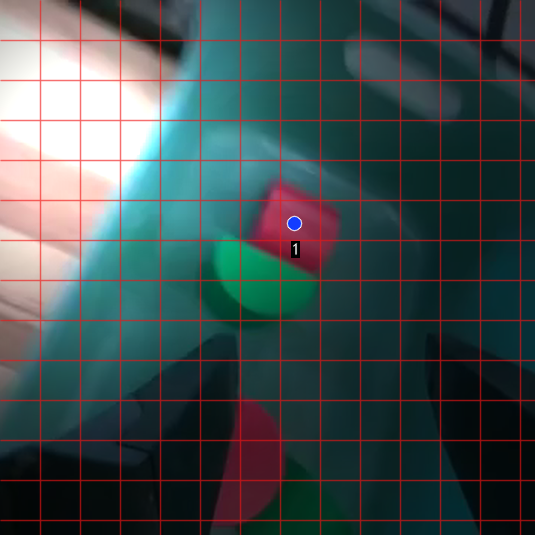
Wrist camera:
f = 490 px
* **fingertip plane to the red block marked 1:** 3 inches
